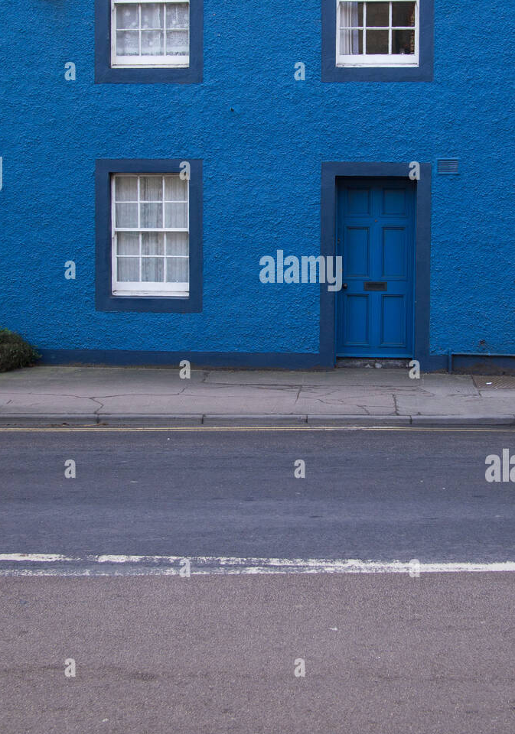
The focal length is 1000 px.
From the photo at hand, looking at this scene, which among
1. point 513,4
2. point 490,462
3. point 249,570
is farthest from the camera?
point 513,4

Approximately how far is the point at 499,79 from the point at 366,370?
4.49m

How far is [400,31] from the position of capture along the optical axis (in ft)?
45.3

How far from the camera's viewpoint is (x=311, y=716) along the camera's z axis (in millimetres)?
4406

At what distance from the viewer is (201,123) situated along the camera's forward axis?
46.2 ft

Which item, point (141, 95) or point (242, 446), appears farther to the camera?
point (141, 95)

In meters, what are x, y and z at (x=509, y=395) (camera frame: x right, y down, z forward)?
(3.16, 0.36, 12.43)

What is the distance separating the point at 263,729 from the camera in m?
4.31

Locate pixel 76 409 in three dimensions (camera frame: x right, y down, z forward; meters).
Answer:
(-2.10, 0.49, 11.78)

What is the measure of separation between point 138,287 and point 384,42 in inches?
198

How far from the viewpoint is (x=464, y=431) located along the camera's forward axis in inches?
426

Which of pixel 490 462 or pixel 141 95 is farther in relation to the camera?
pixel 141 95

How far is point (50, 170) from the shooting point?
1446cm

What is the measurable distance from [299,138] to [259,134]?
58 centimetres

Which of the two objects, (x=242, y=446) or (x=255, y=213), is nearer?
(x=242, y=446)

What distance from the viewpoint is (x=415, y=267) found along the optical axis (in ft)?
46.1

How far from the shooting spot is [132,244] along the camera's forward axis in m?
14.7

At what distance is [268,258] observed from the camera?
46.7 feet

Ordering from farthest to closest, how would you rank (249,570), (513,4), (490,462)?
(513,4) → (490,462) → (249,570)

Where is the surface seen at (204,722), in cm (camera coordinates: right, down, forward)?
(-22, 152, 437)

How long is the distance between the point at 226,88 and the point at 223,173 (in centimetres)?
120

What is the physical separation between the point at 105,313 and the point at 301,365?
2959mm

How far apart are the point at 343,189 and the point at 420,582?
357 inches
